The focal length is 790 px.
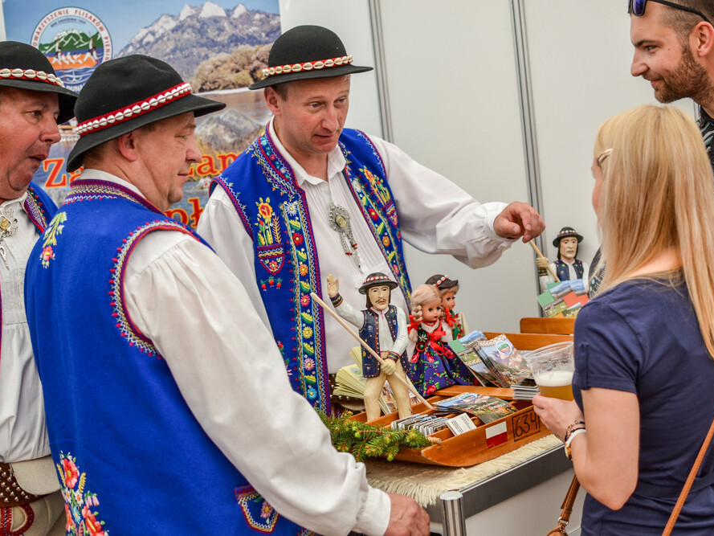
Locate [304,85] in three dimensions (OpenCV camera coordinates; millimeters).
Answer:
(-162, -564, 2452)

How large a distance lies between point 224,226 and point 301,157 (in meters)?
0.34

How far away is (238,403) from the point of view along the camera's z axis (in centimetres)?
151

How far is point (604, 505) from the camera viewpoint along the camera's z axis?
150cm

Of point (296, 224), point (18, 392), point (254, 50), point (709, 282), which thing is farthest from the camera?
point (254, 50)

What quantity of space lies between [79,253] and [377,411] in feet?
2.91

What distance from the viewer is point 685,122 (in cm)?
145

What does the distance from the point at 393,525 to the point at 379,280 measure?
66cm

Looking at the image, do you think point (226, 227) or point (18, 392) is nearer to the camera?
point (18, 392)

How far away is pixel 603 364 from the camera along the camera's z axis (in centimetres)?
138

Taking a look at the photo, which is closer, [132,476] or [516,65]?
[132,476]

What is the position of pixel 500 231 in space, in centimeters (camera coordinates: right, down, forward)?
(45, -12, 249)

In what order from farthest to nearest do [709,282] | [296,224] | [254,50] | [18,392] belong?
[254,50] → [296,224] → [18,392] → [709,282]

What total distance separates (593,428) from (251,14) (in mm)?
3062

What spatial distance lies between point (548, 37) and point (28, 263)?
305 cm

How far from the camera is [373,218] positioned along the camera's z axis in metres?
2.59

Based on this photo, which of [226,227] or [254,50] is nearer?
[226,227]

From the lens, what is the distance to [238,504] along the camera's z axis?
1.56 m

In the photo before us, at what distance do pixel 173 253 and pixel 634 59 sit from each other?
134cm

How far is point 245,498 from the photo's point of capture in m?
1.58

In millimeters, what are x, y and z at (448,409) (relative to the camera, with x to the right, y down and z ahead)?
(238, 367, 2053)

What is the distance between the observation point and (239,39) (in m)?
3.87

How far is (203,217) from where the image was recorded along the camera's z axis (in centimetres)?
256
